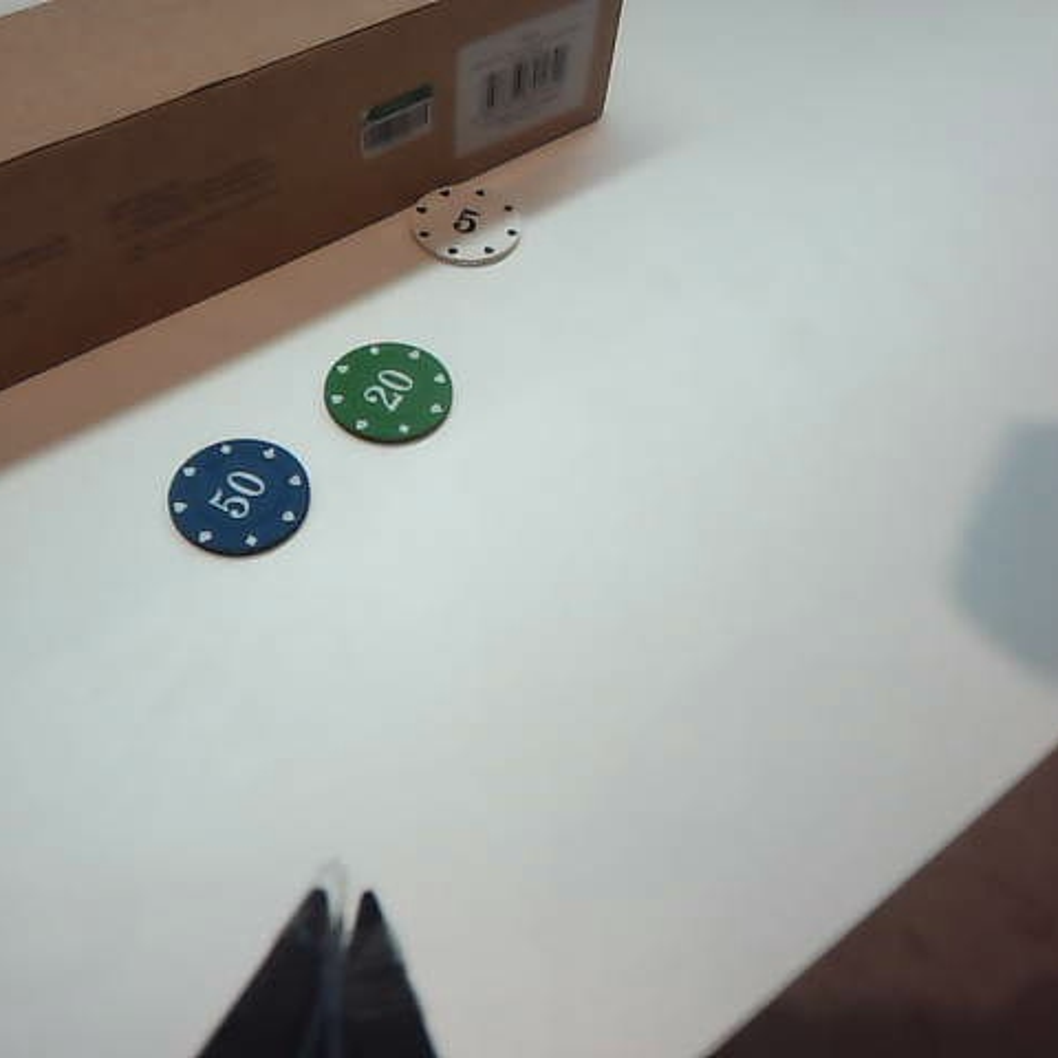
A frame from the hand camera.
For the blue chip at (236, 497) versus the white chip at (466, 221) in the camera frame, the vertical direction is down.
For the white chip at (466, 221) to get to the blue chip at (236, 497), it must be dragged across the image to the left.
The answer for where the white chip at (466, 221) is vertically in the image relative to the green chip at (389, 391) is up.
